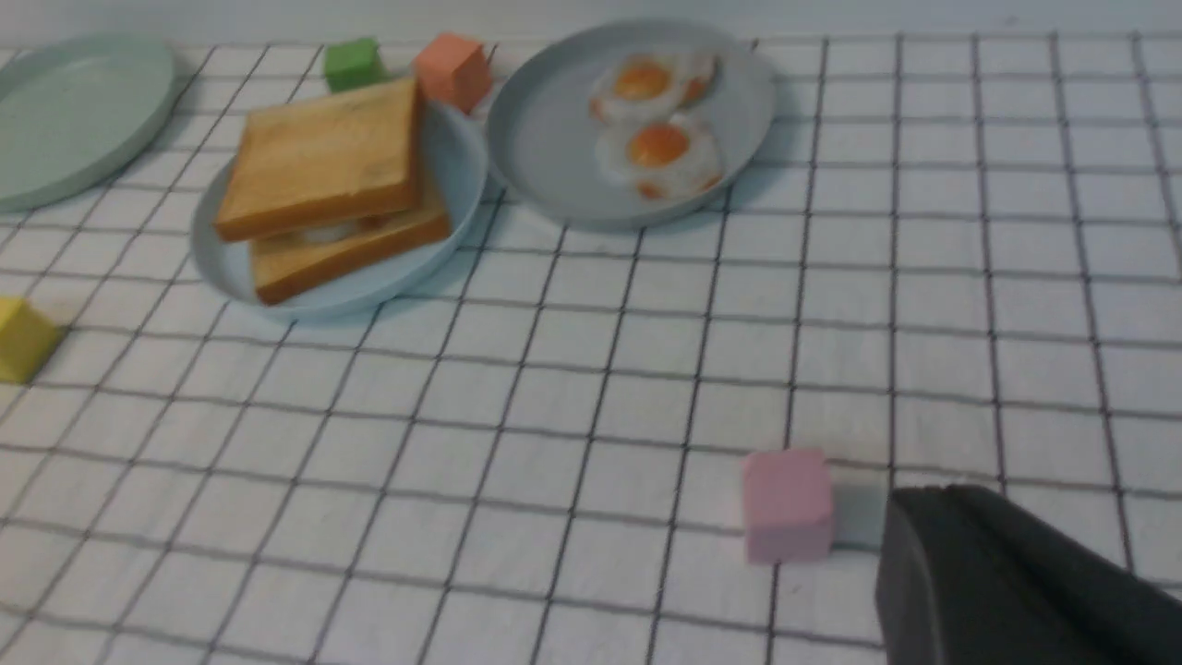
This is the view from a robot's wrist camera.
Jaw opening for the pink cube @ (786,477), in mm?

roughly 36 mm

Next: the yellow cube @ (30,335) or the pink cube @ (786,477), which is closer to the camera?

the pink cube

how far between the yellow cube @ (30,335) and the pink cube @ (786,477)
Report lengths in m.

roughly 0.440 m

